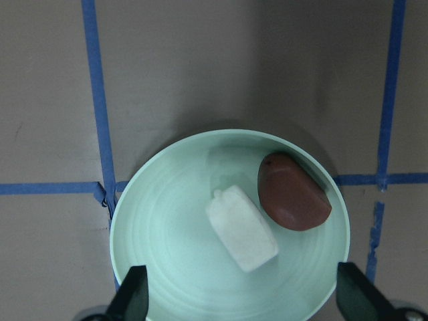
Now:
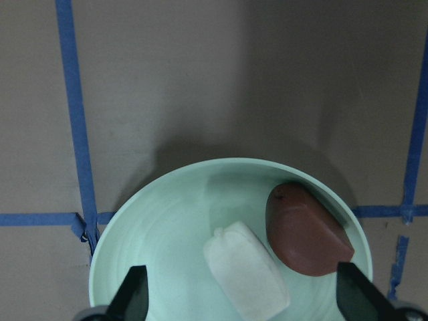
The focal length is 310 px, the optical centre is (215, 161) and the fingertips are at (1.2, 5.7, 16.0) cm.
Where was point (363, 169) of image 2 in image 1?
[342, 142]
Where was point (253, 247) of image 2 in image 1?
[246, 204]
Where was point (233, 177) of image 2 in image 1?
[230, 148]
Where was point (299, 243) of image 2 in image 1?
[285, 201]
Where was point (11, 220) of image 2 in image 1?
[43, 188]
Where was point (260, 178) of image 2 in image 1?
[253, 149]
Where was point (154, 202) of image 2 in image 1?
[163, 171]
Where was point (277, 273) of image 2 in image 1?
[267, 225]
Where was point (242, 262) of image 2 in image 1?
[237, 216]
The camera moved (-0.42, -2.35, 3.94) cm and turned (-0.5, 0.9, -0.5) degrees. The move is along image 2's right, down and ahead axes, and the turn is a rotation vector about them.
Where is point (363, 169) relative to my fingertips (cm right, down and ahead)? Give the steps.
Same point in image 1: (342, 142)
Lens distortion: small
Without the rotation = (342, 142) rotated by (0.5, -0.9, 0.5) degrees = (337, 140)
Shift in y = 140 − 169 = -29 px
Pixels from centre = 140 − 161 = -21 px
Depth = (focal length × move down − pixels from centre × move ahead) / shift = (310 × (-2.35) − (-21) × 3.94) / (-29) = (-728.5 − (-82.74)) / (-29) = -645.76 / (-29) = 22.3 cm
Right of the camera = (x − centre x) × depth / focal length = (363 − 215) × 22.3 / 310 = 10.6 cm
Down from the camera = (y − centre y) × depth / focal length = (169 − 161) × 22.3 / 310 = 0.6 cm
Offset = (right, down, depth) − fingertips = (10.6, 0.6, 22.3) − (1.2, 5.7, 16.0) = (9.4, -5.1, 6.3) cm
Would the fingertips close on that exact spot? no
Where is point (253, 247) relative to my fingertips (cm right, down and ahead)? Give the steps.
Same point in image 1: (246, 204)
Lens distortion: small
Without the rotation = (246, 204) rotated by (0.5, -0.9, 0.5) degrees = (241, 201)
Shift in y = 201 − 247 = -46 px
Pixels from centre = 201 − 161 = 40 px
Depth = (focal length × move down − pixels from centre × move ahead) / shift = (310 × (-2.35) − 40 × 3.94) / (-46) = (-728.5 − 157.6) / (-46) = -886.1 / (-46) = 19.3 cm
Right of the camera = (x − centre x) × depth / focal length = (253 − 215) × 19.3 / 310 = 2.4 cm
Down from the camera = (y − centre y) × depth / focal length = (247 − 161) × 19.3 / 310 = 5.4 cm
Offset = (right, down, depth) − fingertips = (2.4, 5.4, 19.3) − (1.2, 5.7, 16.0) = (1.2, -0.3, 3.3) cm
Would the fingertips close on that exact spot? no
